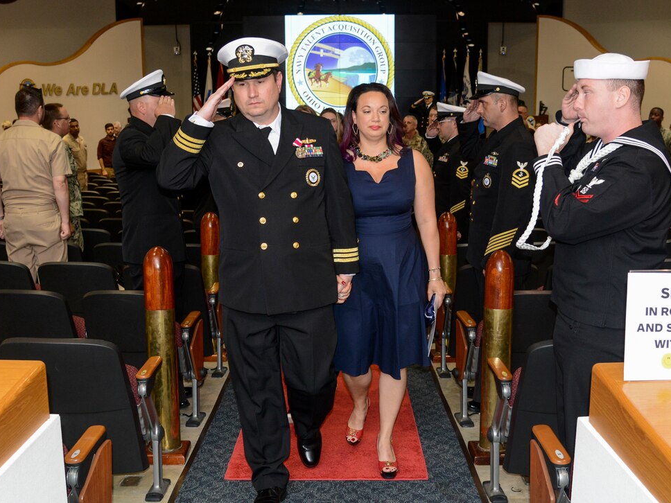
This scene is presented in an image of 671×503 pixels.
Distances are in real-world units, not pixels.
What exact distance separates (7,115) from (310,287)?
14.2m

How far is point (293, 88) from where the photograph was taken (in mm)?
14013

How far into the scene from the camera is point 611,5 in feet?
54.9

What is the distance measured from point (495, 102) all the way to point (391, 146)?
0.99 meters

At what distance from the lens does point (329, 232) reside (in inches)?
111

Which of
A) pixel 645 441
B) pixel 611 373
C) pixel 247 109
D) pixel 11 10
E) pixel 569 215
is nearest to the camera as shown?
pixel 645 441

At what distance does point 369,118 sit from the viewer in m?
3.00

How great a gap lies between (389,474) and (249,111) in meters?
1.56

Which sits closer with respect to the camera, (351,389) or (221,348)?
(351,389)

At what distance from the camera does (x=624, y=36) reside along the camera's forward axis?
16.5 m

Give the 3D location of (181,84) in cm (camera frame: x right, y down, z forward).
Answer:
(-391, -425, 1898)

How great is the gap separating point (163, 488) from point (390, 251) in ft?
4.28

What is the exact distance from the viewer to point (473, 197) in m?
3.93

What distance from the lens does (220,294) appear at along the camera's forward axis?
110 inches

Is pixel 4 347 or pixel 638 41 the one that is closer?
pixel 4 347

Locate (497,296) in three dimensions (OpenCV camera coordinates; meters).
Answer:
(0.65, 0.18, 2.99)

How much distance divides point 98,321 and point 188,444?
0.68 m

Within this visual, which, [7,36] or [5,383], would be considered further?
[7,36]

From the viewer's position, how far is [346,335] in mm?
3125

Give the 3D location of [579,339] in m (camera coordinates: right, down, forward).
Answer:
(0.72, 0.26, 2.18)

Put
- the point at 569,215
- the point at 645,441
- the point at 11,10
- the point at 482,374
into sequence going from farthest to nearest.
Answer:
the point at 11,10
the point at 482,374
the point at 569,215
the point at 645,441

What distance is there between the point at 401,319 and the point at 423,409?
35.6 inches

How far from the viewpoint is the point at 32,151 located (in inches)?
178
